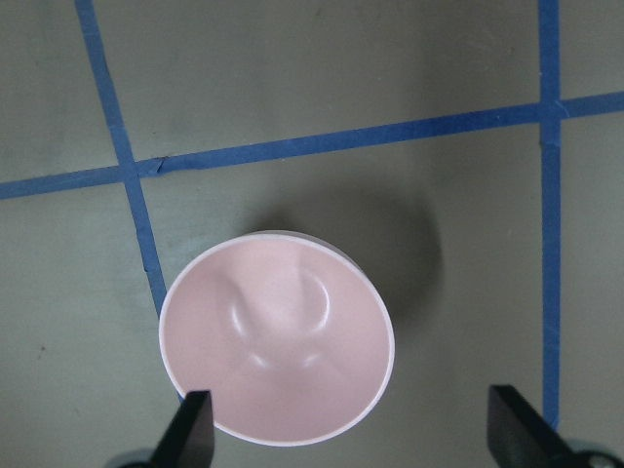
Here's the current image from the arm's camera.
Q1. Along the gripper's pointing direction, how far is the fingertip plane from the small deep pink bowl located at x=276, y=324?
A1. Around 11.7 cm

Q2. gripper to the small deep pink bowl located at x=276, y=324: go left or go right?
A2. Left

